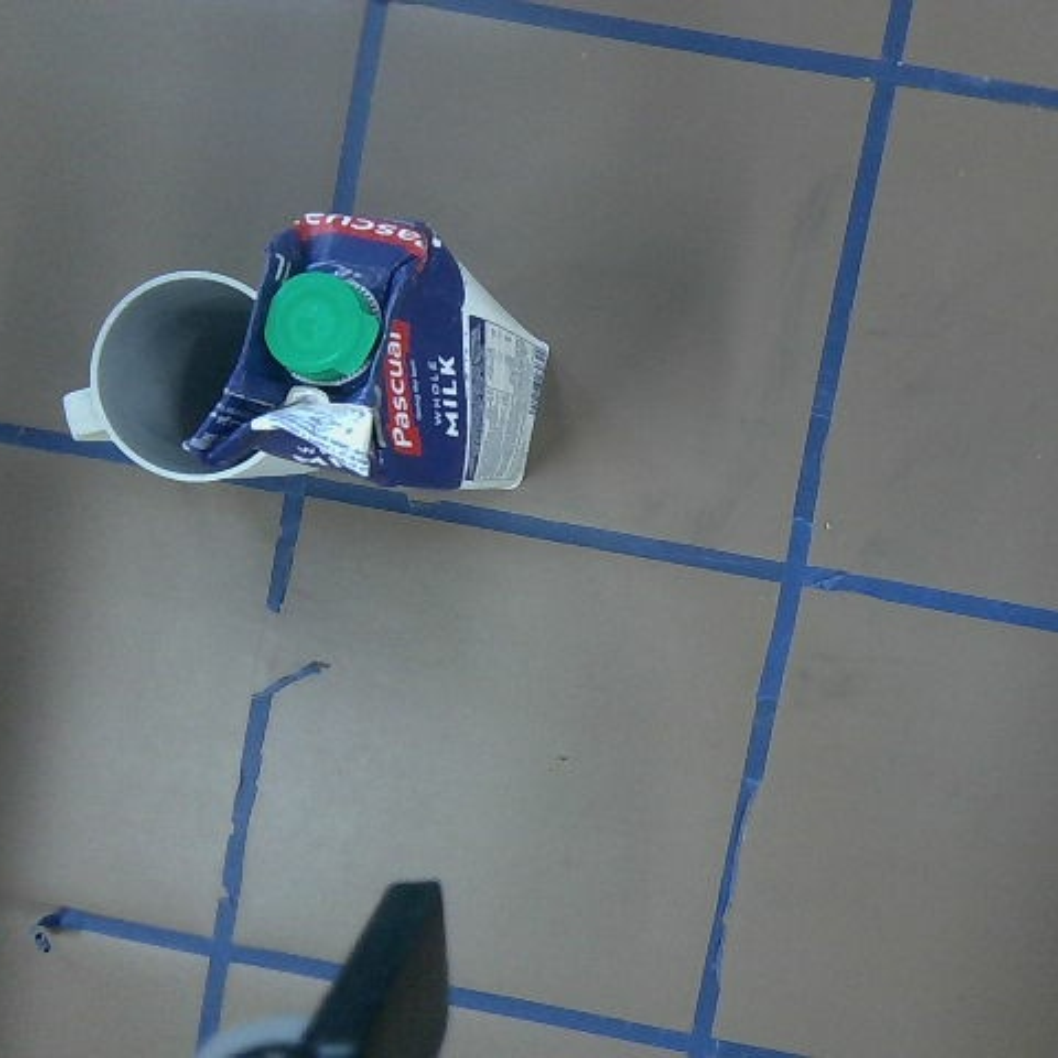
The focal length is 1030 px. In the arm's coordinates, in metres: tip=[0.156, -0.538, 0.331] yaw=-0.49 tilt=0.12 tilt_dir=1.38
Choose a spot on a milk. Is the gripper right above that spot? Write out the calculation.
Milk: at (395, 375)
Spot straight below the gripper: (728, 651)
Gap right in the picture ≈ -0.103 m
Gap up in the picture ≈ 0.108 m
Picture right, in the arm's axes = (cos(yaw), sin(yaw)) = (cos(-0.49), sin(-0.49)) = (0.882, -0.471)
Picture up, in the arm's axes = (-sin(yaw), cos(yaw)) = (0.471, 0.882)
Move = gap right · picture right + gap up · picture up = -0.103 · (0.882, -0.471) + 0.108 · (0.471, 0.882) = (-0.040, 0.144) m
Goal = tip + move = (0.156, -0.538) + (-0.040, 0.144) = (0.116, -0.394) m
Distance to move = √((-0.040)² + 0.144²) = 0.149 m
Lined up (within 0.02 m)? 0.149 ≥ 0.02, so no
